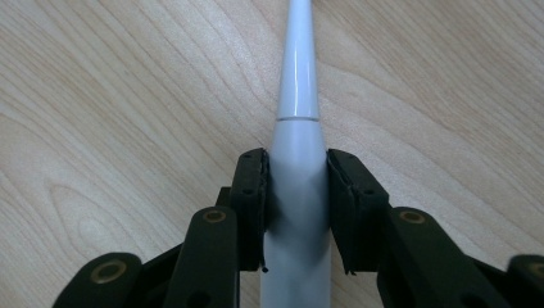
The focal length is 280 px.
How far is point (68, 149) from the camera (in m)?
0.122
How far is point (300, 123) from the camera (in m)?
0.084
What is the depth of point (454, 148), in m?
0.108
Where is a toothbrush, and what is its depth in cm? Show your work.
Position in the image: (295, 96)
Edge pixels: (270, 154), (325, 154)
Apparent size = 325 − 270 = 55 px
Physical size ≈ 1.7 cm
Distance from the camera = focal length × physical size / apparent size = 280 × 1.7 / 55 = 8.7 cm
